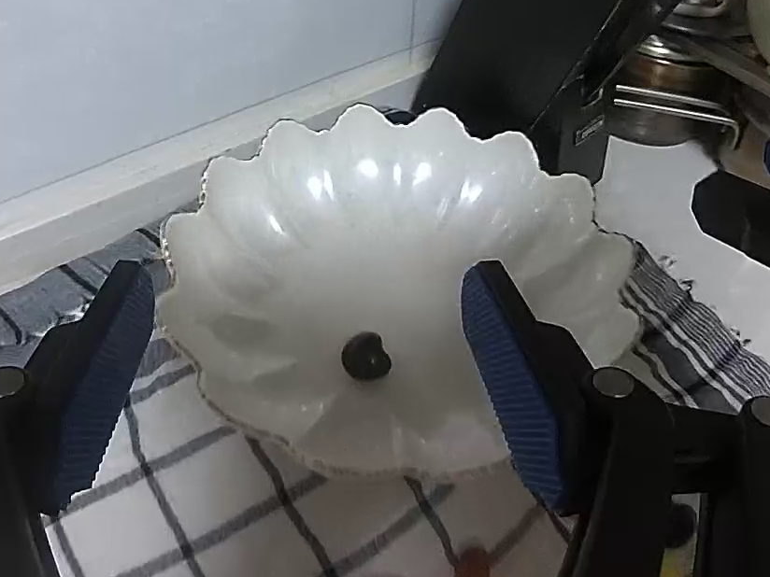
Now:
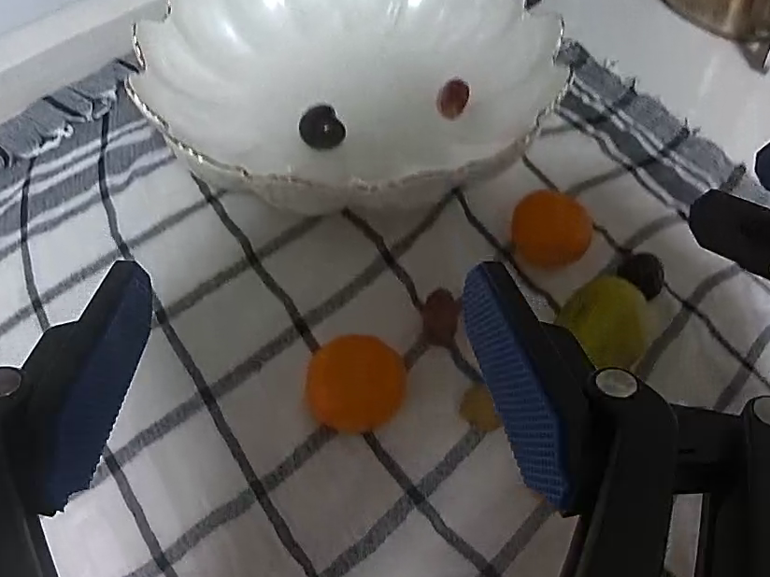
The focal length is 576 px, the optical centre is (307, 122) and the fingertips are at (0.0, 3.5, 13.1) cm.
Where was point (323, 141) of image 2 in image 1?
[367, 373]
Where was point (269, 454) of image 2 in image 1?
out of view
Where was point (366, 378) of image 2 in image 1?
out of view
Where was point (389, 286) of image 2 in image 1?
[423, 535]
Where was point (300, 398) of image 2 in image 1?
out of view
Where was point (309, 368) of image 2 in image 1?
out of view
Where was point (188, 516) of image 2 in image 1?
out of view
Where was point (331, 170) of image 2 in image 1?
[371, 409]
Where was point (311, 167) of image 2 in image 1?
[351, 402]
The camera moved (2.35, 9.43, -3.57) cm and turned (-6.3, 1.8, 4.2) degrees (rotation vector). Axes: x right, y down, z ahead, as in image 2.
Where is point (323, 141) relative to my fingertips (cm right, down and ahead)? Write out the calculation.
Same point in image 1: (367, 373)
Lens distortion: too large to triangulate
Depth by eye ≈ 35.6 cm
Right of the camera = (x - centre x) * depth / focal length = (323 - 307) * 35.6 / 576 = 1.0 cm
Down from the camera = (y - centre y) * depth / focal length = (141 - 122) * 35.6 / 576 = 1.2 cm
Offset = (right, down, depth) - fingertips = (1.0, 1.2, 35.6) - (0.0, 3.5, 13.1) = (1.0, -2.3, 22.5) cm
Would closing now pinch that exact spot? no
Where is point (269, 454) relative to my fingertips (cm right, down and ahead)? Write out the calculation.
Same point in image 1: out of view, so can't triangulate
Depth by eye ≈ 22.9 cm
Right of the camera ≈ -1.7 cm
Down from the camera ≈ 15.0 cm
Offset = (right, down, depth) - fingertips = (-1.7, 15.0, 22.9) - (0.0, 3.5, 13.1) = (-1.7, 11.5, 9.8) cm
Would closing now pinch that exact spot? no
